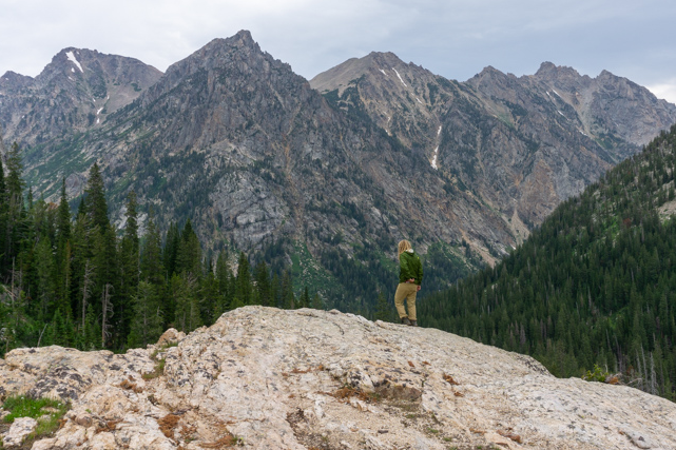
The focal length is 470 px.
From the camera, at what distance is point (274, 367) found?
17086 millimetres

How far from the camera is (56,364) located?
15869 millimetres

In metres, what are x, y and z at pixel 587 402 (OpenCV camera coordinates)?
(8.59, 6.01, 15.69)

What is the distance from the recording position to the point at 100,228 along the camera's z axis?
8105 centimetres

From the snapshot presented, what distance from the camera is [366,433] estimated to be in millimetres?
13424

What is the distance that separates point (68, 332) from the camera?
200 ft

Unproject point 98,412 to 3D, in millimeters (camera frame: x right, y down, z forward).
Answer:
(-5989, 4737, 13464)

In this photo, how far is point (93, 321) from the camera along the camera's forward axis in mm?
67505

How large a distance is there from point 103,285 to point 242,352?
6221cm

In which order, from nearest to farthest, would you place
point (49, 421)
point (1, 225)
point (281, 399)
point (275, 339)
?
point (49, 421) → point (281, 399) → point (275, 339) → point (1, 225)

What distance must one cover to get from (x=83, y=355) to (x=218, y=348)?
4.13 m

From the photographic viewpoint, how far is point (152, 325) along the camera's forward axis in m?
64.4

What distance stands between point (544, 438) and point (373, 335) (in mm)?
8348

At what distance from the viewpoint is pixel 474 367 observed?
19109mm

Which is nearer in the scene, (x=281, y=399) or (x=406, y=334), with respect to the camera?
(x=281, y=399)

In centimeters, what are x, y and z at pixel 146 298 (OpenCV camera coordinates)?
(-2328, 887, 6329)

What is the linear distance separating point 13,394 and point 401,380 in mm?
10772

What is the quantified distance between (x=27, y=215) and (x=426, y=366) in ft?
287

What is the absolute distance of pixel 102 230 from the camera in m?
82.7

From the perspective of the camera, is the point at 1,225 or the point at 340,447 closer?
the point at 340,447

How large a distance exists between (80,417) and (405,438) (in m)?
8.20

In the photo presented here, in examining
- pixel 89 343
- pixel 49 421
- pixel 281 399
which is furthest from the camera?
pixel 89 343

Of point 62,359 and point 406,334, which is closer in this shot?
point 62,359
